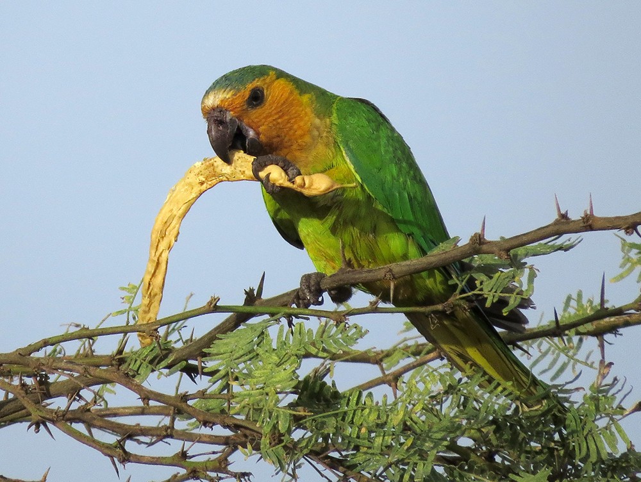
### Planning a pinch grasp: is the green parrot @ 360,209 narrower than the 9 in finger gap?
Yes

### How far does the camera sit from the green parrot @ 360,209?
20.7 in

